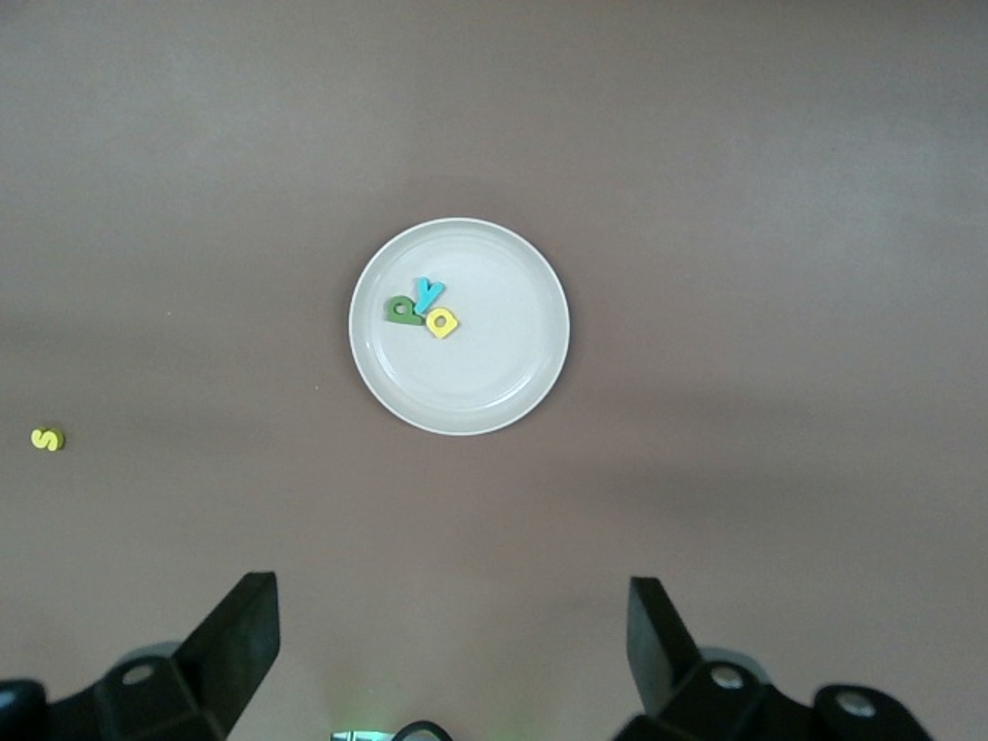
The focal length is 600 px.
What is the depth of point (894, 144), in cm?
53.3
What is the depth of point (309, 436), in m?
0.586
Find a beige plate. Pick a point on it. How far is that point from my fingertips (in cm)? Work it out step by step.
Where the fingertips would meet: at (458, 590), depth ≈ 16.4 cm
Beige plate: at (497, 357), depth ≈ 56.7 cm
Ahead = object depth - fingertip depth = 56.7 - 16.4 = 40.3 cm
Right of the fingertips ≈ 1.1 cm
Down from the fingertips ≈ -7.4 cm
Distance = sqrt(ahead^2 + right^2 + down^2) = sqrt(40.3^2 + 1.1^2 + (-7.4)^2) = 41.0 cm
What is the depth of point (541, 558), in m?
0.620
